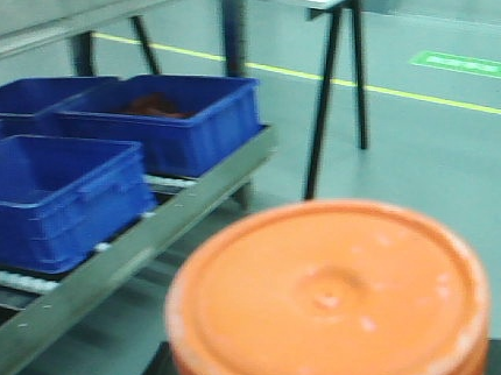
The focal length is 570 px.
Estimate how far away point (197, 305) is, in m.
0.086
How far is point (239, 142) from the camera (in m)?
1.815
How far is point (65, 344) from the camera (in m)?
1.539
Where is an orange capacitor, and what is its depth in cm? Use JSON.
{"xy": [329, 346], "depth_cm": 7.8}
